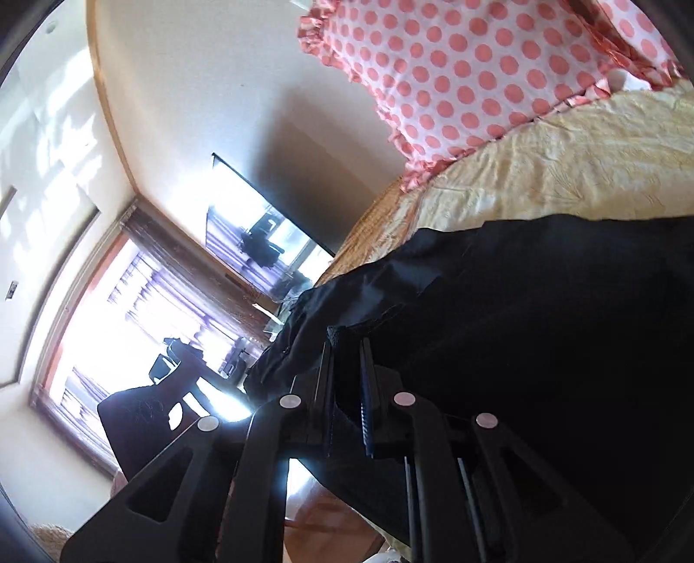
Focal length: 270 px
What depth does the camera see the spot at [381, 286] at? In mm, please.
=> 275 millimeters.
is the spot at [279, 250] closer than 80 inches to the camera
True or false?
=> True.
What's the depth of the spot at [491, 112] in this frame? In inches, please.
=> 11.4 inches.
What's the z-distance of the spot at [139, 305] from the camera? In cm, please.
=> 314.7 centimeters.
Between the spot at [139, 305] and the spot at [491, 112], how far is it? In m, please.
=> 4.456 meters.
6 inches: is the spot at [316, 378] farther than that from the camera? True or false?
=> False.
